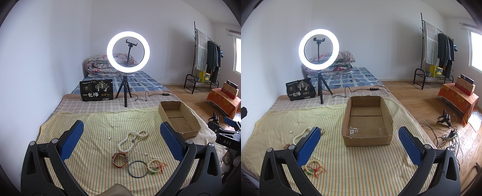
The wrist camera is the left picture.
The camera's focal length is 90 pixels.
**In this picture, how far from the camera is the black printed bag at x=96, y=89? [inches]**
24.5 in.

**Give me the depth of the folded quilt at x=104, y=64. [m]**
1.223 m.

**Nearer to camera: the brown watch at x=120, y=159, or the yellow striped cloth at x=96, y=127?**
The brown watch.

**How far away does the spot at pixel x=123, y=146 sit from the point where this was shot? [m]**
0.324 m.

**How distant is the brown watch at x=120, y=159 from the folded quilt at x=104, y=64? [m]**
1.173 m.

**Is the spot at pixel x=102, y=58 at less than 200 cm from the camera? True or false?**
True.

